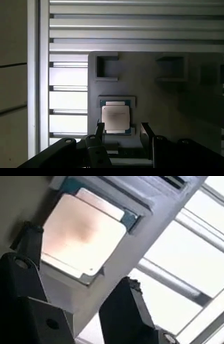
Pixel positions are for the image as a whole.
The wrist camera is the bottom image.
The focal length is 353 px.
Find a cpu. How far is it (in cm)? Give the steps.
Location: (83, 233)
Edge pixels: (59, 269), (102, 199)
Span in the image = √((102 − 59)² + (269 − 199)²) = 82 px
Actual span ≈ 4.9 cm
Distance = focal length × actual span ÷ span in the image = 353 × 4.9 ÷ 82 = 21.1 cm
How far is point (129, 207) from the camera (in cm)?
19.4
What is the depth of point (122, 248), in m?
0.22
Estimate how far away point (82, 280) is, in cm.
21.7
